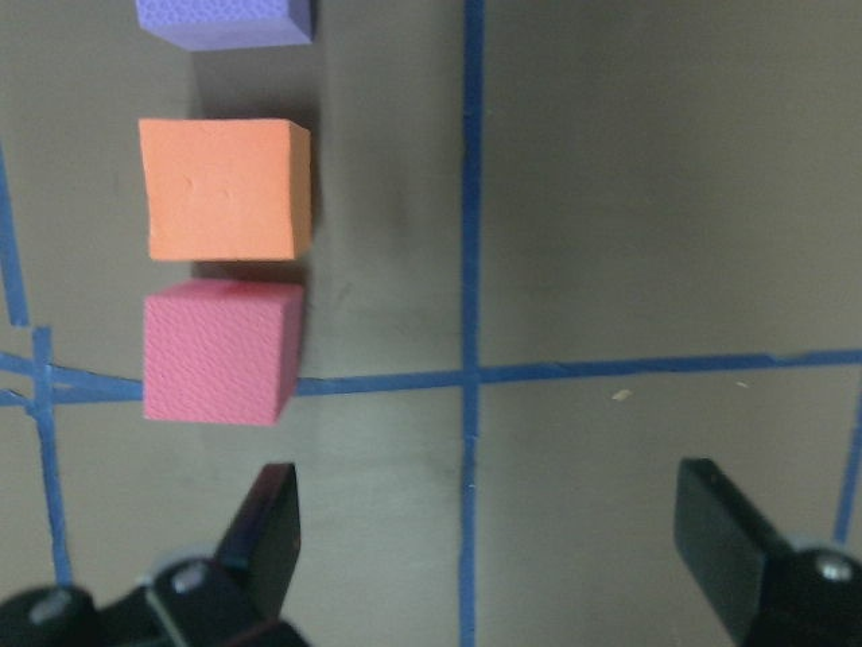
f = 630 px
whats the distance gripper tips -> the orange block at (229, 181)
17.0 cm

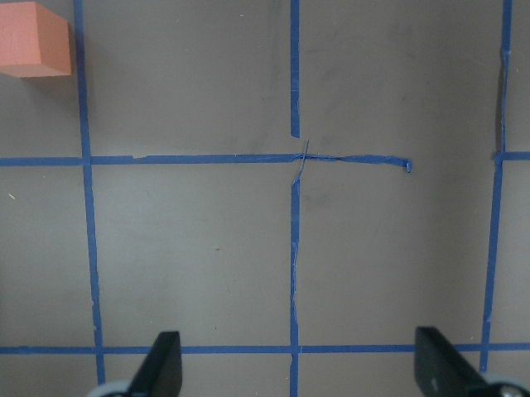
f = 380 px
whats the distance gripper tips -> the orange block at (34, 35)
38.6 cm

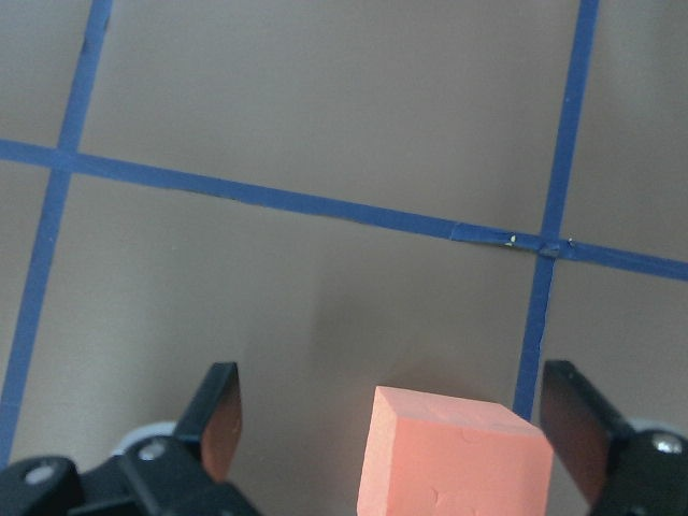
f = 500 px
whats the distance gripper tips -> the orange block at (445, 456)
5.0 cm

